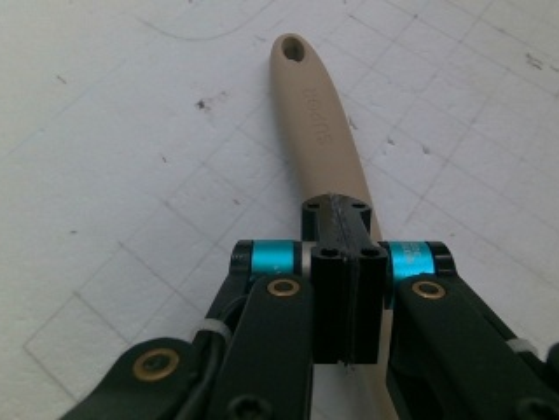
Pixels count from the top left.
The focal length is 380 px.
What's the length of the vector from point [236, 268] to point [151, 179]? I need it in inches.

approximately 3.0 in

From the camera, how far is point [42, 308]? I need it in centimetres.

approximately 12.0 cm

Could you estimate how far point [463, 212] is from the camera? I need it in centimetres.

approximately 13.5 cm

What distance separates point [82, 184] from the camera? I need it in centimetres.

approximately 13.6 cm

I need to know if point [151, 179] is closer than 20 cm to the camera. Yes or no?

yes

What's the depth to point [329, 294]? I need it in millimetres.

approximately 73 mm

